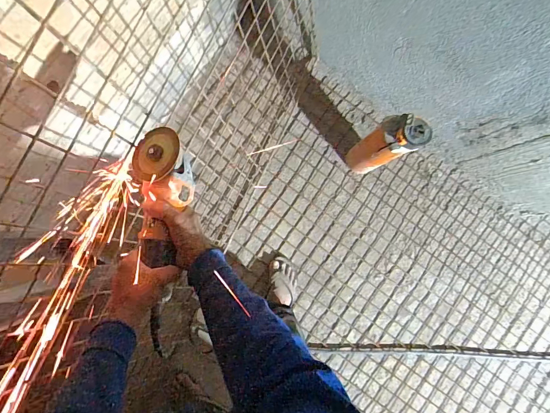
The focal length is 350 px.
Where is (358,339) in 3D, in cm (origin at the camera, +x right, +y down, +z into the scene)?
(30.7, 49.1, 127.7)

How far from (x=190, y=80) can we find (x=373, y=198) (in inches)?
31.67

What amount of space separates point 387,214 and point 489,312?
0.53 meters

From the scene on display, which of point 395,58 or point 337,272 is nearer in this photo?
point 395,58

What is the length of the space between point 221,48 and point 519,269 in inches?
54.60

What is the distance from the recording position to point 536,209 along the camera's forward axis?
4.073 ft

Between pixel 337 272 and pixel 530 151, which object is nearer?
pixel 530 151

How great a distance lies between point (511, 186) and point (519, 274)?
364 mm

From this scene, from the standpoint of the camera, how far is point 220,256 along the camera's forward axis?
1.762 ft

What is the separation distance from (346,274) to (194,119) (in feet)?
2.66

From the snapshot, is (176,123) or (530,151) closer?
(530,151)

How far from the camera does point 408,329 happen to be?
1.29m

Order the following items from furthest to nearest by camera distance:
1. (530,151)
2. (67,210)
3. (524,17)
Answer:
(530,151)
(524,17)
(67,210)

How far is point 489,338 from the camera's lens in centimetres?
129.5

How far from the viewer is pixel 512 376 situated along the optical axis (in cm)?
129.6

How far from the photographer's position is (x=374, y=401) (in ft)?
4.13

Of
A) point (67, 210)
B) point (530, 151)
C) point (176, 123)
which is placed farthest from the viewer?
point (176, 123)

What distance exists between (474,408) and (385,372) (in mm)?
354

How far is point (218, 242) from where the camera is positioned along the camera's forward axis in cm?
121.0

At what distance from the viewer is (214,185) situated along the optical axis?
126.8 centimetres

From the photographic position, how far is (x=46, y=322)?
0.53 m

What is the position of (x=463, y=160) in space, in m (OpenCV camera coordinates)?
(0.675, -0.164, 1.257)

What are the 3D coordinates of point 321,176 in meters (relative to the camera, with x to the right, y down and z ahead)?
(0.172, -0.110, 1.290)
